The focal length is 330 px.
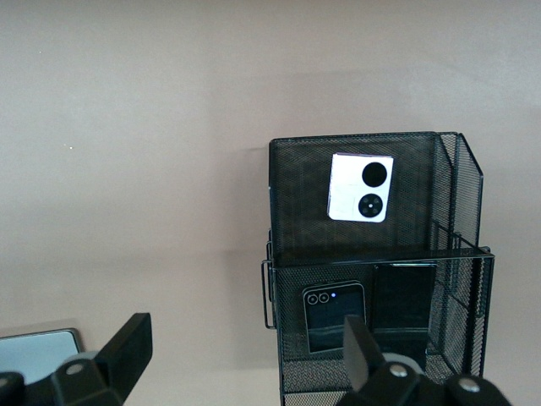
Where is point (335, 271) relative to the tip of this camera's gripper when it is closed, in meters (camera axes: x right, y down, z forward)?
(0.083, 0.017, 0.212)

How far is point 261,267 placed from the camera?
518mm

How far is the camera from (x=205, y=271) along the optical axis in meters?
0.526

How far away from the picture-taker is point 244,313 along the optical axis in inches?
21.31

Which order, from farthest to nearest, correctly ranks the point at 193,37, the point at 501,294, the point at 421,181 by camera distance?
the point at 501,294
the point at 421,181
the point at 193,37

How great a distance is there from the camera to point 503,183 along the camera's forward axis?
1.619 feet

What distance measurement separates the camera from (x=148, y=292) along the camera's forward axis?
534mm

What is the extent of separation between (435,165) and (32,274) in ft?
2.152

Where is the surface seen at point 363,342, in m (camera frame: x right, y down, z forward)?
(0.035, 0.053, 0.125)

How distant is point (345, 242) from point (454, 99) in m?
0.261

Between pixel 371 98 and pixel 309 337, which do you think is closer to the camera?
pixel 309 337

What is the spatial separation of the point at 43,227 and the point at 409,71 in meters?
0.601

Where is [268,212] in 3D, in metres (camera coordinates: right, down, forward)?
(-0.006, 0.013, 0.505)

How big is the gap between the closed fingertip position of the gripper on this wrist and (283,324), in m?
0.248

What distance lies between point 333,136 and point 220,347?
0.393 meters

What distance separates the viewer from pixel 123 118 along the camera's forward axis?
475mm

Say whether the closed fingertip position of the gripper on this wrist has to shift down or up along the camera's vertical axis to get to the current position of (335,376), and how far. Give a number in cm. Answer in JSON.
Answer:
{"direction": "down", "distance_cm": 17.4}

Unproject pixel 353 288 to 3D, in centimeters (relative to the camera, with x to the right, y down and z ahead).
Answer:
(9.4, 9.7, 37.8)

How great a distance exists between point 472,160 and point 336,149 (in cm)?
17.5

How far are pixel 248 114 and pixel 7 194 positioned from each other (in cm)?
39.3

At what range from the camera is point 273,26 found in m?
0.448

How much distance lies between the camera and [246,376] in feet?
1.861

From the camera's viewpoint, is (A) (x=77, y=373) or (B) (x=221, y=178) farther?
(B) (x=221, y=178)

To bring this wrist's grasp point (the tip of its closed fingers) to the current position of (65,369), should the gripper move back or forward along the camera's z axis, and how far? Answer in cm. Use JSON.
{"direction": "back", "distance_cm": 6.1}

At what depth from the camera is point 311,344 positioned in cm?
39.0

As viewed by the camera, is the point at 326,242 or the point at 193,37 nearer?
the point at 193,37

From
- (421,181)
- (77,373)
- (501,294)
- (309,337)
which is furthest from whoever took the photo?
(501,294)
